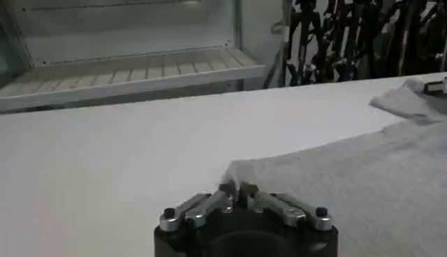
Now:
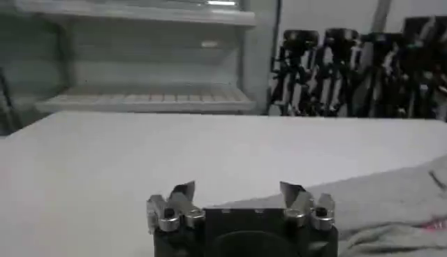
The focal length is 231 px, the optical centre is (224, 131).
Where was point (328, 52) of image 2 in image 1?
out of view
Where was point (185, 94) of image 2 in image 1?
[174, 65]
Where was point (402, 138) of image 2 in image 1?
out of view
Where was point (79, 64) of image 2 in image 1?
[31, 41]
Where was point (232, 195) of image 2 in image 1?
out of view
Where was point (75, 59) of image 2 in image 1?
[22, 33]
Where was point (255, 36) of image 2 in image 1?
out of view
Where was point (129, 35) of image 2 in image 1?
out of view
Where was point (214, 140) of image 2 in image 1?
[233, 142]
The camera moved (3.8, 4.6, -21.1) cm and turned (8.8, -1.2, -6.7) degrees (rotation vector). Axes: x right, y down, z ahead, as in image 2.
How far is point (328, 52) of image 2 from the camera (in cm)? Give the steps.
In image 1: out of view, so can't triangulate
Depth ~ 128.3 cm
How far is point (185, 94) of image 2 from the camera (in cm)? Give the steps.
In image 1: (174, 65)
Lens distortion: small
Corrected for the turn = (174, 65) rotated by (-8.8, 1.2, 6.7) degrees = (186, 97)
Disparity in y = 97 - 94 = 3 px, too small to triangulate
Depth ~ 113.9 cm
